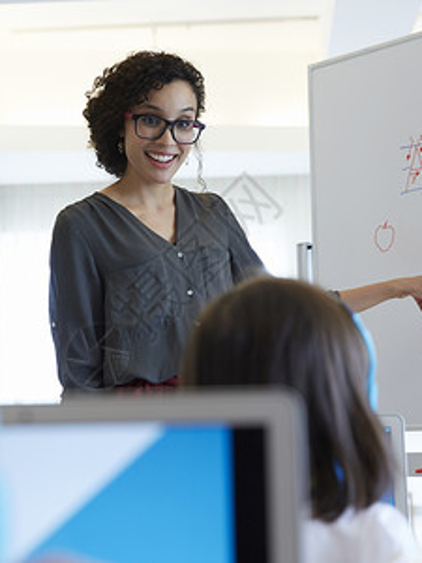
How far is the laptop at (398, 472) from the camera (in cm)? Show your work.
Opposite edges: (391, 415), (395, 508)
Physical size ~ 16.1 cm
Size in the image = sqrt((395 - 391)**2 + (508 - 415)**2) = 93 px
Focal length ~ 1000 px
Depth = focal length * physical size / size in the image = 1000 * 16.1 / 93 = 173.1 cm
